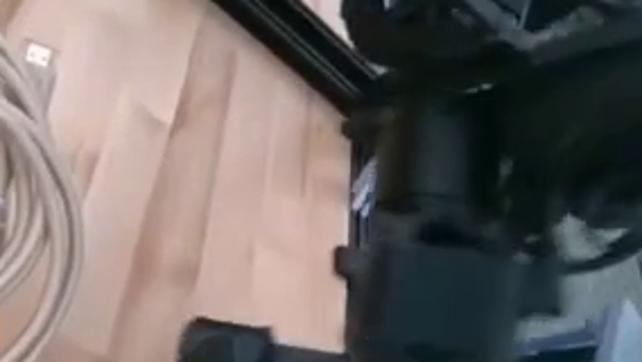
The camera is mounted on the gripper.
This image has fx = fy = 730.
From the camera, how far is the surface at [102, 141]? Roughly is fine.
about 47cm
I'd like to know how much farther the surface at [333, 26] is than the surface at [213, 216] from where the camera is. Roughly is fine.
about 27cm
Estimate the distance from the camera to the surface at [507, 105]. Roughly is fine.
about 29cm
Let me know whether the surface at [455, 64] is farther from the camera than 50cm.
no
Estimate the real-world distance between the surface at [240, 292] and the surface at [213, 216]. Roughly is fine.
about 6cm
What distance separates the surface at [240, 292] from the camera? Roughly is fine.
about 51cm
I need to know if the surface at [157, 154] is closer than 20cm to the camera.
no
